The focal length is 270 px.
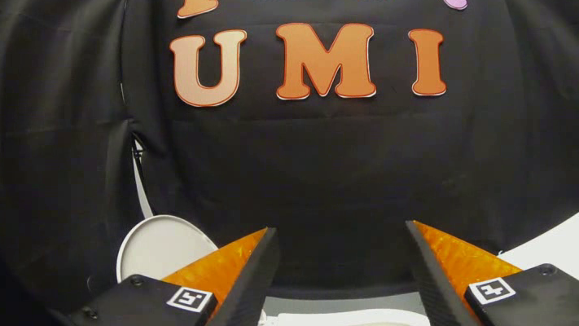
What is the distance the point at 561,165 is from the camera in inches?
32.32

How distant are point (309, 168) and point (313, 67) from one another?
0.465 m

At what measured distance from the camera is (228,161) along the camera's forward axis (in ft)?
3.668

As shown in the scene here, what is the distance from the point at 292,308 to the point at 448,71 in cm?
169.1

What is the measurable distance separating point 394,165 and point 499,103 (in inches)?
26.29

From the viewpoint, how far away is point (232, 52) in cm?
95.5

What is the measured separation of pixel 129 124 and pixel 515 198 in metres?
2.027

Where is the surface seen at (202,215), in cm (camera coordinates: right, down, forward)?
(-43.8, 30.6, 126.3)

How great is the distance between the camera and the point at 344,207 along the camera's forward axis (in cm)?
114.7

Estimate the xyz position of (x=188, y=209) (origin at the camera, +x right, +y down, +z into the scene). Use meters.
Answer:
(-0.521, 0.285, 1.289)

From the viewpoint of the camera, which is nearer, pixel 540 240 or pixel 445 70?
pixel 540 240

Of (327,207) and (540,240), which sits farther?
(327,207)

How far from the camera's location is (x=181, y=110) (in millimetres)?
1061

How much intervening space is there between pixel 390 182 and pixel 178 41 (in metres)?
1.145

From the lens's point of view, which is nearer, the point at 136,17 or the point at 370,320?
the point at 370,320

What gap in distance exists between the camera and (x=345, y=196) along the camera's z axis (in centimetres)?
112.8

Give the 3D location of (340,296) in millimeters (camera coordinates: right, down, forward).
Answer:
(249, 908, 1369)

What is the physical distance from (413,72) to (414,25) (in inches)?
9.85

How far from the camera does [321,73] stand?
97.0cm

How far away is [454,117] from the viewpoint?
1006 mm

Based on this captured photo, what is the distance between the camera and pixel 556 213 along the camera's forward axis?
867 millimetres
